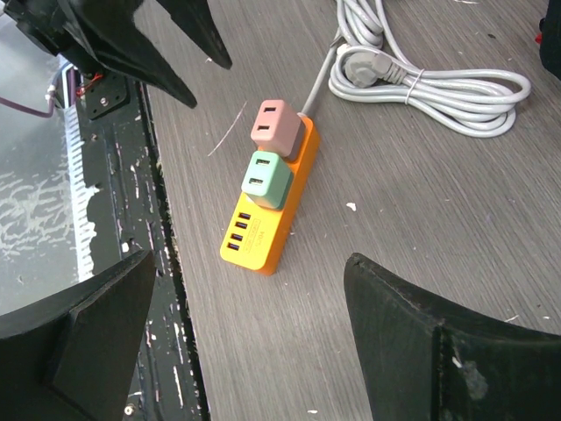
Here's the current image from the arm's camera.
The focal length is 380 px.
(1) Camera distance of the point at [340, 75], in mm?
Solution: about 392 mm
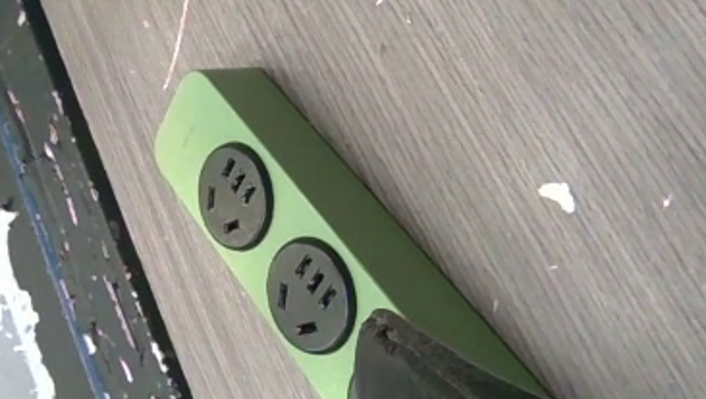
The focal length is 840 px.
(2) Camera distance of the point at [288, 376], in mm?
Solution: about 313 mm
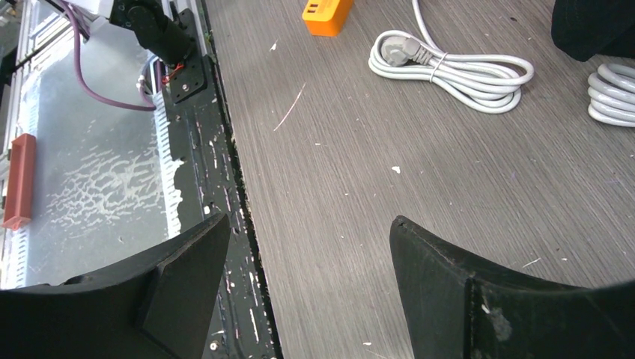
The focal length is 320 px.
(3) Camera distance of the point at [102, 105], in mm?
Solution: about 634 mm
